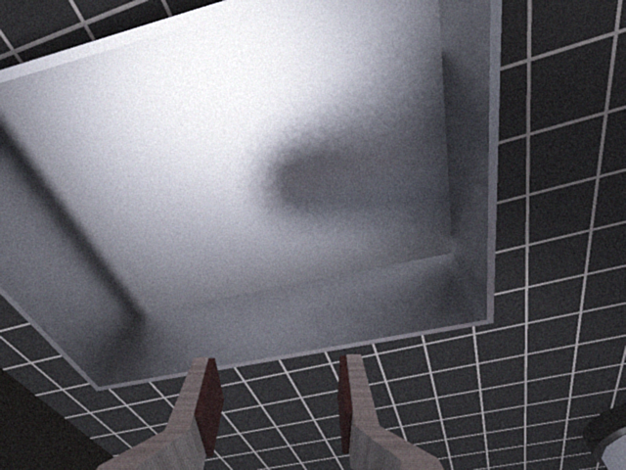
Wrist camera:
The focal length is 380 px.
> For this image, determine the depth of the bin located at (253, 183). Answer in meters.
0.202 m.
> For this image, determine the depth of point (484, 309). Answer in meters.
0.185 m.
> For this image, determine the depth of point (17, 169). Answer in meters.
0.191 m.
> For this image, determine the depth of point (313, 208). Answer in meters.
0.211 m.
